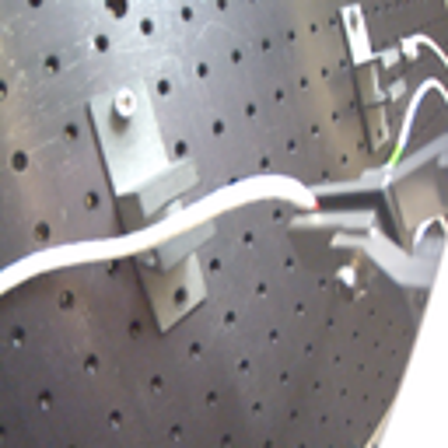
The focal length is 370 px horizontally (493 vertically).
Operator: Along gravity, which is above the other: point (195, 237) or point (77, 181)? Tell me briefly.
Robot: Of point (195, 237) and point (77, 181), point (195, 237) is higher.
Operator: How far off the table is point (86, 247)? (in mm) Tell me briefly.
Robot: Measured up from the table, point (86, 247) is at 16 millimeters.
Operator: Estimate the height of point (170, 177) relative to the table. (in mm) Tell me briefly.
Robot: Point (170, 177) is 27 millimeters above the table.
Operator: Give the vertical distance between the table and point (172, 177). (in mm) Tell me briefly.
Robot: Point (172, 177) is 27 millimeters above the table.
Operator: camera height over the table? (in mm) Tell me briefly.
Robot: The lens's height over the table is 158 millimeters.
